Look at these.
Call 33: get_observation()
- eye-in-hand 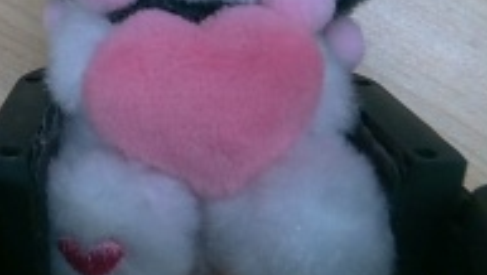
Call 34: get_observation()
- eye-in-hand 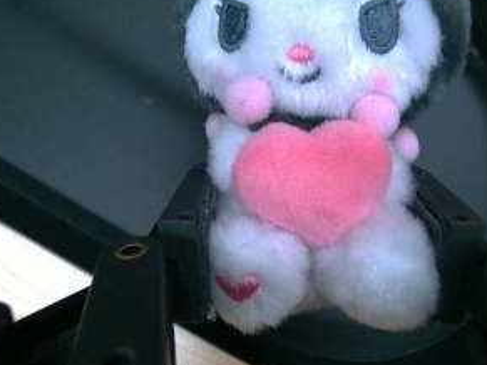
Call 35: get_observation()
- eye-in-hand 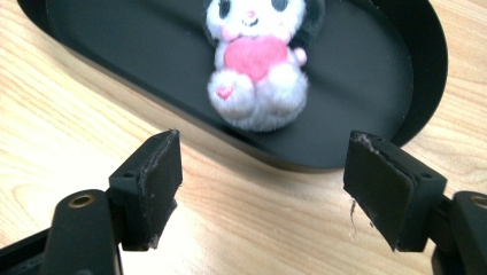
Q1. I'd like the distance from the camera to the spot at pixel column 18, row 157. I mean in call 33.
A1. 2.6in

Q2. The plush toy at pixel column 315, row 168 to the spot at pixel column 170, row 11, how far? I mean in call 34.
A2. 4.8in

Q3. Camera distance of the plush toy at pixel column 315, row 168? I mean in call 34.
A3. 2.3in

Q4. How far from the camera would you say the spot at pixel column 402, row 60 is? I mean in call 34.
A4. 2.4in

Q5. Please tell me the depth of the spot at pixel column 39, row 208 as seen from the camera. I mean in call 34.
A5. 5.6in

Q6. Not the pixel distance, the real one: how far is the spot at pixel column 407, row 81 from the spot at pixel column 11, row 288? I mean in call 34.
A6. 6.1in

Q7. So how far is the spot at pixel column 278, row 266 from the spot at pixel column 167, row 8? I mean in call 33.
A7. 1.3in

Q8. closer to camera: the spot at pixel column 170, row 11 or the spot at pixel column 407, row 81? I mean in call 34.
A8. the spot at pixel column 407, row 81

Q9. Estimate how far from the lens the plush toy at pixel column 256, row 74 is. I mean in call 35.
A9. 4.8in

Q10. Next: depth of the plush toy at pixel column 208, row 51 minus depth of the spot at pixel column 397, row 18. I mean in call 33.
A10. -3.3in

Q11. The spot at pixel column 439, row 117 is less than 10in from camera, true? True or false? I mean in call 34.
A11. true

